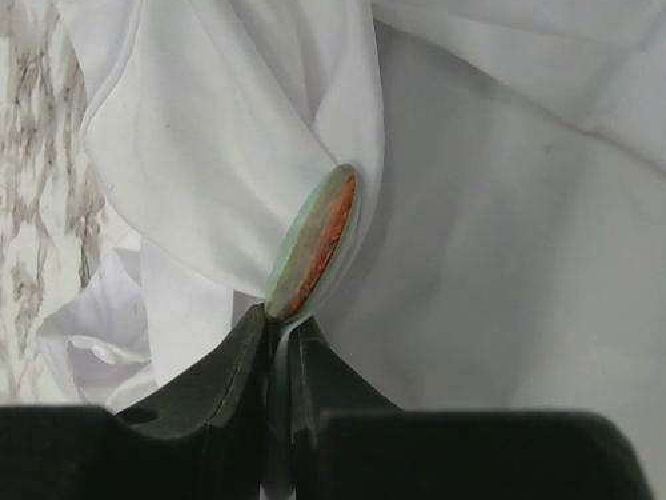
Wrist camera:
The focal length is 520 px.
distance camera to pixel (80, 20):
264 mm
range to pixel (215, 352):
104 mm
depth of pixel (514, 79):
153 mm
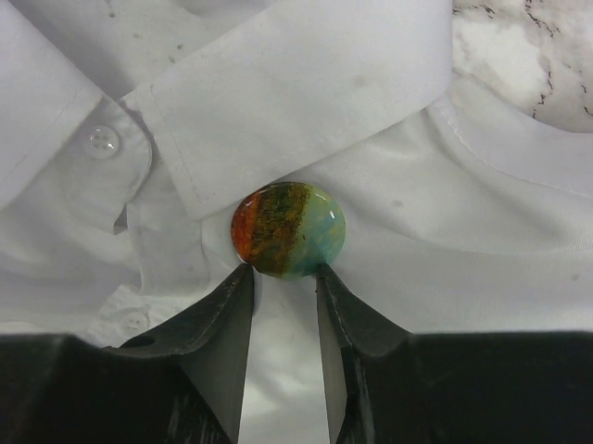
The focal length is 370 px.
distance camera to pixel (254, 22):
118 mm
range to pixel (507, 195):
139 mm
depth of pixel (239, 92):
127 mm
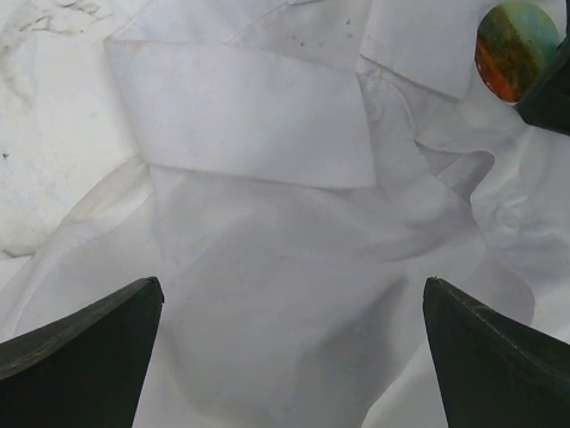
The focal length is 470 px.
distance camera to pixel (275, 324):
189 mm
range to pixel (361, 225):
199 mm
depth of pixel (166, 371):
179 mm
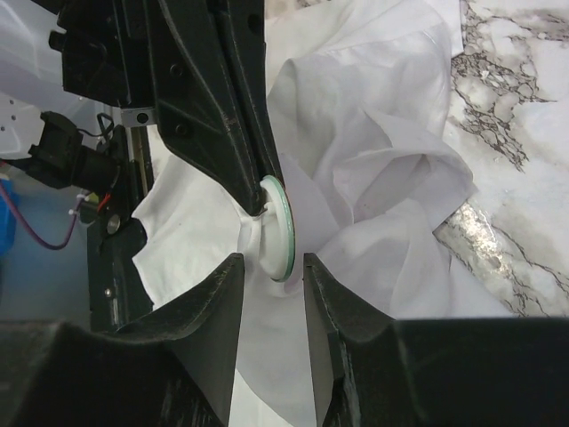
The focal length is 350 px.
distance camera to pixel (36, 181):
727 mm
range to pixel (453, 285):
235 mm
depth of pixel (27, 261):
652 mm
